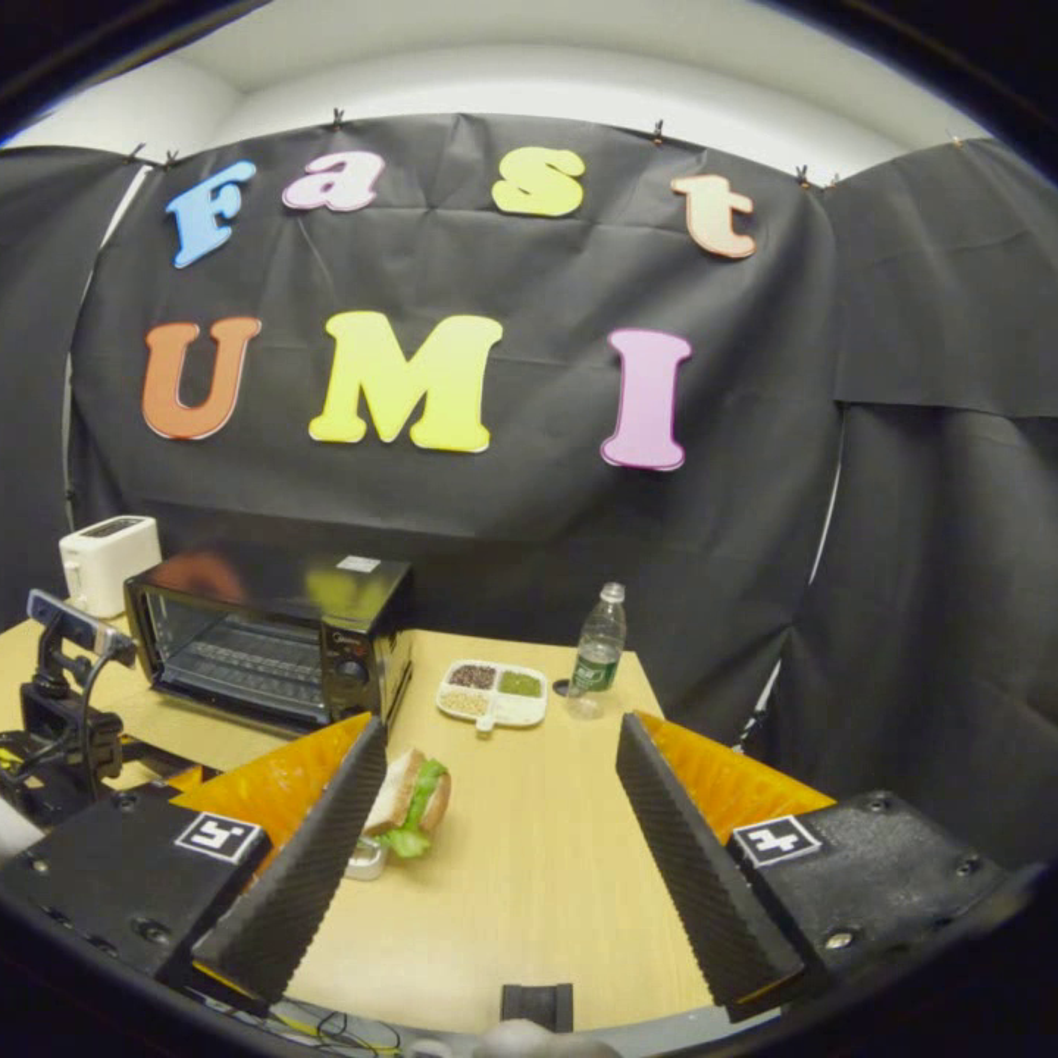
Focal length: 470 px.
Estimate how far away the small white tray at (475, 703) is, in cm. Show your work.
True size ~ 15.8 cm
Opposite edges: (438, 689), (546, 706)
Apparent size = sqrt((546 - 438)**2 + (706 - 689)**2) = 109 px
Depth = focal length * true size / apparent size = 470 * 15.8 / 109 = 68.1 cm
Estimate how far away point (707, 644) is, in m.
0.906
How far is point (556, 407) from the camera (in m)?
0.819
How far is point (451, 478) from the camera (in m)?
0.851
